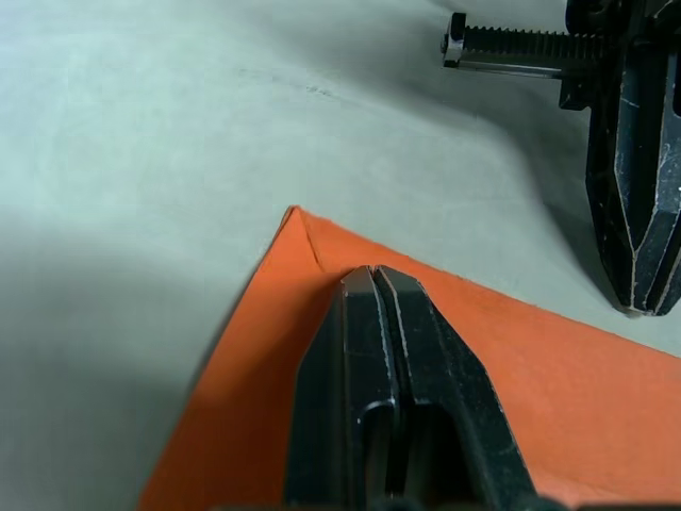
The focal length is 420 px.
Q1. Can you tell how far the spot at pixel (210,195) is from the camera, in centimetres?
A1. Approx. 11.2cm

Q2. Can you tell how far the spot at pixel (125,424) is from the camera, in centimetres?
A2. Approx. 8.2cm

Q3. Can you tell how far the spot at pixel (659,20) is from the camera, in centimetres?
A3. Approx. 11.1cm

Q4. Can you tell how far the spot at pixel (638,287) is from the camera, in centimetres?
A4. Approx. 10.9cm

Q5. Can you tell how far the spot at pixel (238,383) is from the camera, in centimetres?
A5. Approx. 8.7cm

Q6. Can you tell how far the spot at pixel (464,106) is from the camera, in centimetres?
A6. Approx. 15.0cm

